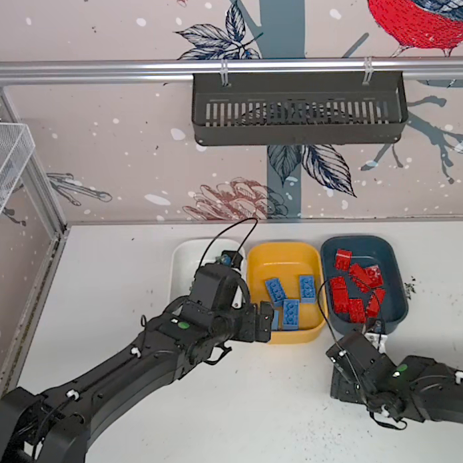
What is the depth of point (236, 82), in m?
0.948
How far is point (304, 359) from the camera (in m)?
0.988
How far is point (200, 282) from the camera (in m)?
0.680
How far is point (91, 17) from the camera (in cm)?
89.3
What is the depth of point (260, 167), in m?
1.154
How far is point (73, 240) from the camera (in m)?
1.225
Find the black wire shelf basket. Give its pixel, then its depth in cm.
(262, 109), 108.1 cm
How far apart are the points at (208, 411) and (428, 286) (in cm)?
56.3
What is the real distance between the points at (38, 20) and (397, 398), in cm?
90.5
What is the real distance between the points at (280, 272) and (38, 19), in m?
0.689
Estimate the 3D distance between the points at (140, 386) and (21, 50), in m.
0.741
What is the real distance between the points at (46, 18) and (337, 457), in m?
0.963
